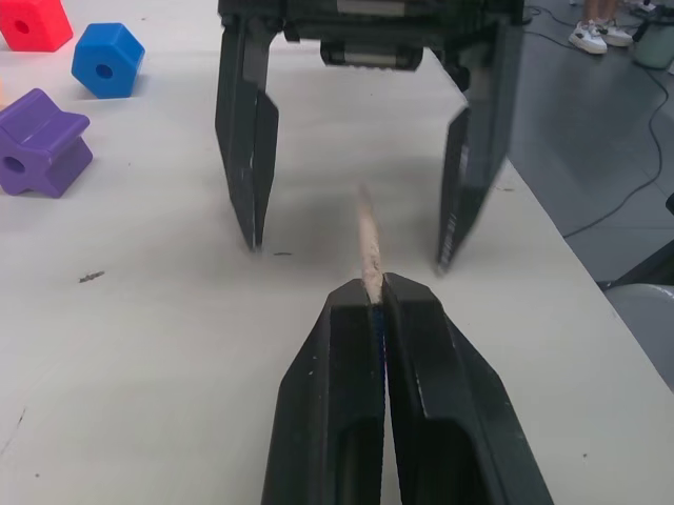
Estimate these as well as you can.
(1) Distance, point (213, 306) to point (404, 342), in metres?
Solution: Best guess: 0.074m.
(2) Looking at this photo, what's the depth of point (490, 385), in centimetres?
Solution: About 6.5cm from the camera.
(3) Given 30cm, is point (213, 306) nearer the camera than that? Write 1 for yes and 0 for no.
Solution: 1
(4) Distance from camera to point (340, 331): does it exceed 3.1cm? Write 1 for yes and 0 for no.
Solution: 1
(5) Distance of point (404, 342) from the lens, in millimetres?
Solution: Its depth is about 70mm.
